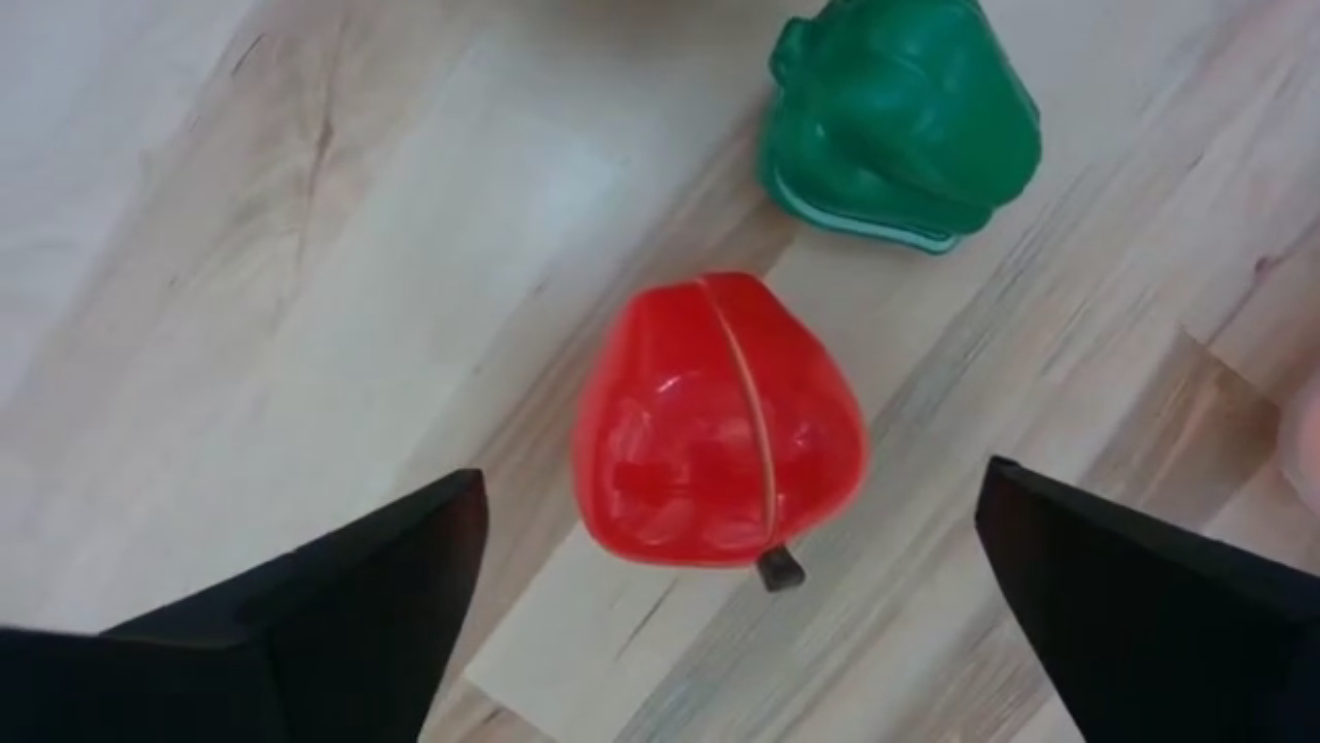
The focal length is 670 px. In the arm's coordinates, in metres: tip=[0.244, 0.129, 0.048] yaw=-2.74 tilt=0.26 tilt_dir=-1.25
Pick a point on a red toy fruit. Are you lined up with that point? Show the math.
Red toy fruit: pixel (722, 434)
Going straight down, the gripper lands at: (722, 481)
Offset right in the picture: about 0.000 m
Offset up in the picture: about 0.009 m
Picture right, in the arm's axes = (cos(yaw), sin(yaw)) = (cos(-2.74), sin(-2.74)) = (-0.920, -0.391)
Picture up, in the arm's axes = (-sin(yaw), cos(yaw)) = (0.391, -0.920)
Move = offset right * picture right + offset up * picture up = 0.000 * (-0.920, -0.391) + 0.009 * (0.391, -0.920) = (0.004, -0.008) m
Goal = tip + move = (0.244, 0.129) + (0.004, -0.008) = (0.248, 0.121) m
Distance to move = sqrt(0.004^2 + (-0.008)^2) = 0.009 m
Lined up (within 0.02 m)? 0.009 < 0.02, so yes
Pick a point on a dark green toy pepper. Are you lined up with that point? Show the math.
Dark green toy pepper: pixel (900, 147)
Going straight down, the gripper lands at: (722, 481)
Offset right in the picture: about 0.033 m
Offset up in the picture: about 0.060 m
Picture right, in the arm's axes = (cos(yaw), sin(yaw)) = (cos(-2.74), sin(-2.74)) = (-0.920, -0.391)
Picture up, in the arm's axes = (-sin(yaw), cos(yaw)) = (0.391, -0.920)
Move = offset right * picture right + offset up * picture up = 0.033 * (-0.920, -0.391) + 0.060 * (0.391, -0.920) = (-0.007, -0.068) m
Goal = tip + move = (0.244, 0.129) + (-0.007, -0.068) = (0.237, 0.061) m
Distance to move = sqrt((-0.007)^2 + (-0.068)^2) = 0.068 m
Lined up (within 0.02 m)? 0.068 >= 0.02, so no
